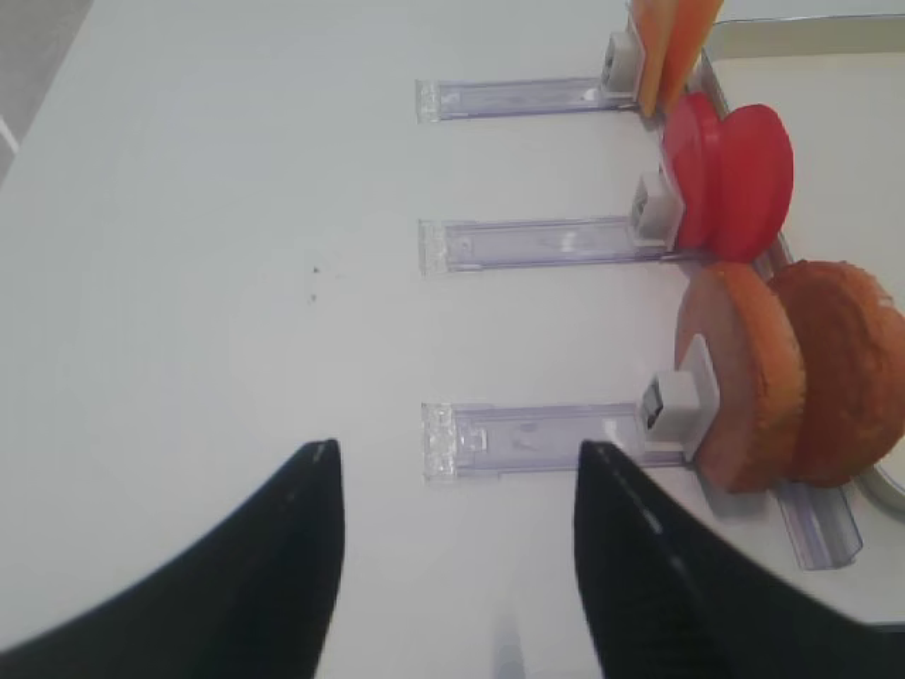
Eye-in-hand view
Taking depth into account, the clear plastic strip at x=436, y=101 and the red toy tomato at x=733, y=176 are 0.23 m apart.
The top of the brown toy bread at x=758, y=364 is 0.10 m above the table.
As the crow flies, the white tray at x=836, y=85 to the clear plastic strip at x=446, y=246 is 0.31 m.
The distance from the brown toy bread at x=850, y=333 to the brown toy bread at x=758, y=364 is 0.04 m.
